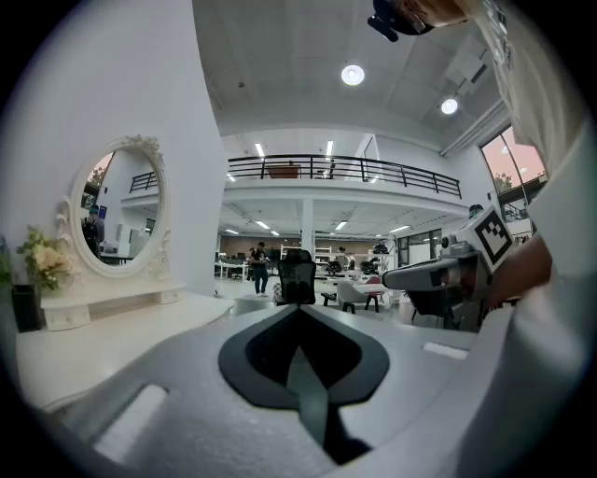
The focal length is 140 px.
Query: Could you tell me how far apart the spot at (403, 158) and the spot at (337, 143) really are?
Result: 2.34 metres
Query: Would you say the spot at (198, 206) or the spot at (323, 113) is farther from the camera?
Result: the spot at (323, 113)
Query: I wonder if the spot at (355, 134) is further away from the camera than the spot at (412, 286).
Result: yep
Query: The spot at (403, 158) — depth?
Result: 3.62 metres
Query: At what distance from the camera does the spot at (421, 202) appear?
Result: 3.16 metres
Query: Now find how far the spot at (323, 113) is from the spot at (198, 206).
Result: 4.30 metres
